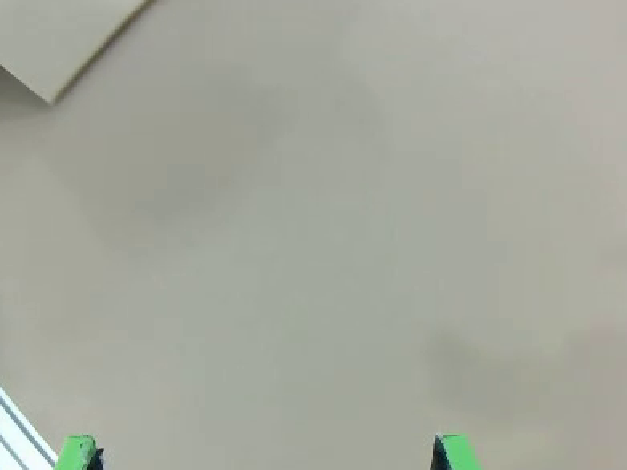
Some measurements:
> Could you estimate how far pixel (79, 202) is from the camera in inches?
~16 inches.
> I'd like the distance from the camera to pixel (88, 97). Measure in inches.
~16 inches.
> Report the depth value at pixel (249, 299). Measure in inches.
~15 inches.
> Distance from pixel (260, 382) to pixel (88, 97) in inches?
~10 inches.
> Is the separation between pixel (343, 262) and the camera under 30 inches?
Yes.
